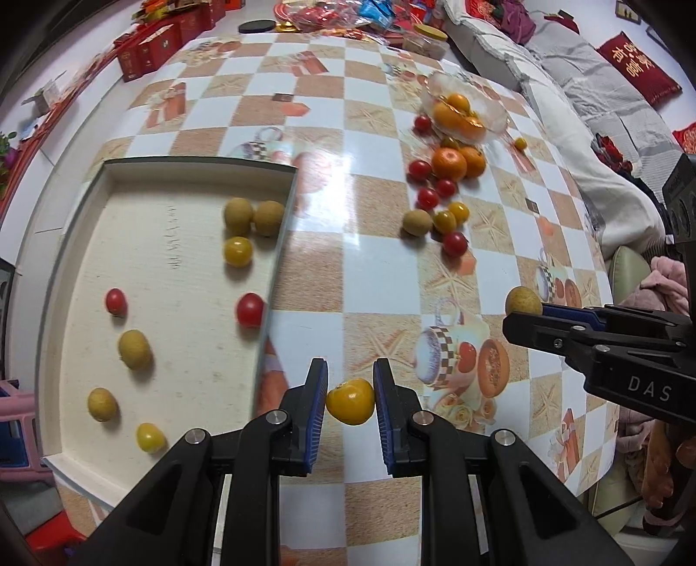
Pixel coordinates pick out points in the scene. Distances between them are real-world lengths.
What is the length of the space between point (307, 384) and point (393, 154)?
0.250m

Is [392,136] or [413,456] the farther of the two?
[392,136]

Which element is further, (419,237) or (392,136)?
(392,136)

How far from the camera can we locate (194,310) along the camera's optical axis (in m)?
0.173

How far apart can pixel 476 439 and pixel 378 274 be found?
159 mm

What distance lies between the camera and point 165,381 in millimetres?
154

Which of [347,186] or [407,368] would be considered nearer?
[407,368]

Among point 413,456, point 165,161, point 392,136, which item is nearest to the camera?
point 413,456

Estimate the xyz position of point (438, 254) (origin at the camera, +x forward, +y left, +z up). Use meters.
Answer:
(0.231, -0.079, 0.038)

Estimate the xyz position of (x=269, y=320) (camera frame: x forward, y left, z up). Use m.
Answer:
(0.189, 0.059, -0.017)

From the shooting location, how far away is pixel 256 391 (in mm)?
147

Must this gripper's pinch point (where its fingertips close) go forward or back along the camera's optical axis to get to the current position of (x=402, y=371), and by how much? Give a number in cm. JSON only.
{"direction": "forward", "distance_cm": 6.7}

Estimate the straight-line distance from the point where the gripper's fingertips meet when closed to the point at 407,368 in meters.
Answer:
0.084

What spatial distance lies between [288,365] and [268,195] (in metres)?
0.140

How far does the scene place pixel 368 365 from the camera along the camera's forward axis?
7.64 inches

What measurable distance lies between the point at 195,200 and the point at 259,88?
193mm

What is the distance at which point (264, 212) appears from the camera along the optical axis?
182mm

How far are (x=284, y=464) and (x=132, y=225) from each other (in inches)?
9.29

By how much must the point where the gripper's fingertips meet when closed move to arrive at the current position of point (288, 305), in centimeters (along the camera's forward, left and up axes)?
(6.4, 4.6, 2.9)

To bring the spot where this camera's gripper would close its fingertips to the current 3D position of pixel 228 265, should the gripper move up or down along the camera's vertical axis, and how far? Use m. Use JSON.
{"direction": "up", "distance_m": 0.059}

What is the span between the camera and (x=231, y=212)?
176 millimetres

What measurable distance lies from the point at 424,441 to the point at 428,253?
18.4 cm

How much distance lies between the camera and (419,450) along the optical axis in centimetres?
6.9

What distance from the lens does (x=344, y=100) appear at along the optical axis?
26.7cm

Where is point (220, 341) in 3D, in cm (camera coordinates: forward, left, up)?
(17.3, 9.3, -3.1)

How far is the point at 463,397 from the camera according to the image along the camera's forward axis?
0.663ft

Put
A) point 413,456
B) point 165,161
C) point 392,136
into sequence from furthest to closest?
point 392,136, point 165,161, point 413,456
